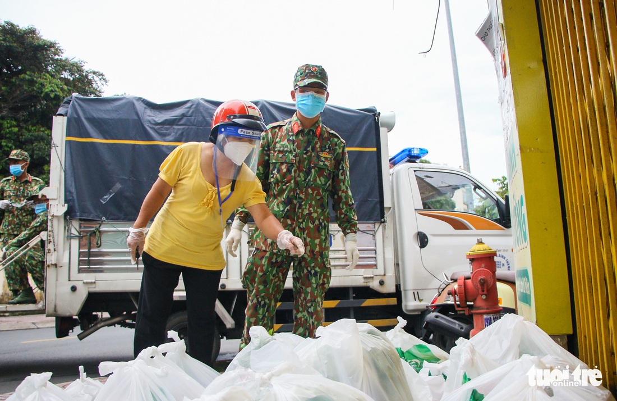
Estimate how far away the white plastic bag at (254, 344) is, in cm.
189.1
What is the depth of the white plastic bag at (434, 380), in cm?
218.9
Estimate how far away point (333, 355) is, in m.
1.744
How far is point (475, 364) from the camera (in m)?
1.852
